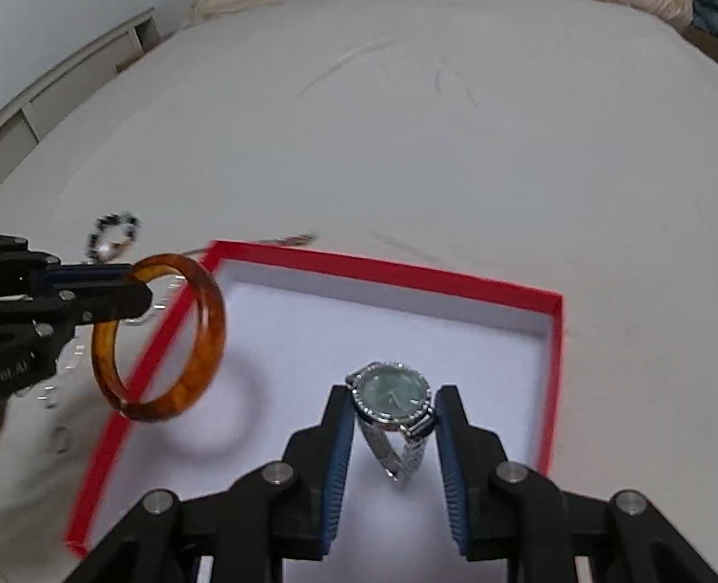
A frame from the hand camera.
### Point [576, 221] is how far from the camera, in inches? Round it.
Roughly 10 in from the viewpoint.

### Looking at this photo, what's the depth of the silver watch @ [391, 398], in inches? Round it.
The silver watch @ [391, 398] sits about 4 in away.

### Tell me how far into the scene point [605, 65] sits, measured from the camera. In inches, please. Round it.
17 in or so.

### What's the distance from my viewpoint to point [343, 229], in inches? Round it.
11 in from the camera.

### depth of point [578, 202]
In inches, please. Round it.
Somewhere near 10 in.

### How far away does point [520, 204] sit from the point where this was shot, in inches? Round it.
Looks like 11 in.

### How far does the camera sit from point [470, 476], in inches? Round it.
Approximately 3 in.

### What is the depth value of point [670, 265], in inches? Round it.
About 9 in from the camera.

